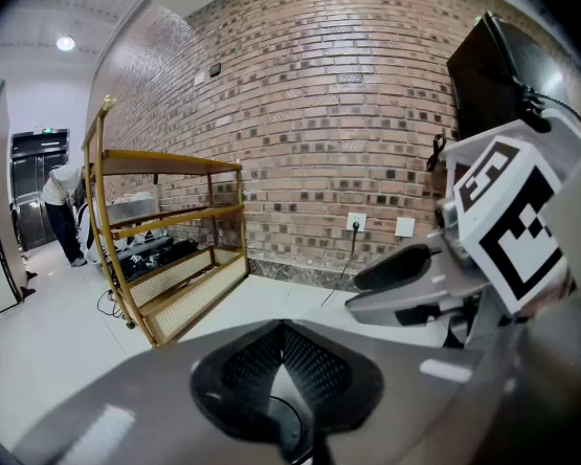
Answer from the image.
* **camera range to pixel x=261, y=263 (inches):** 37.8
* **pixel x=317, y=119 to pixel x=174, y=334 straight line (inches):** 44.1
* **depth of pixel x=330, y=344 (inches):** 2.8
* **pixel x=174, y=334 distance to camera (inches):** 16.8
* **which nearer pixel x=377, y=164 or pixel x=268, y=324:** pixel x=268, y=324
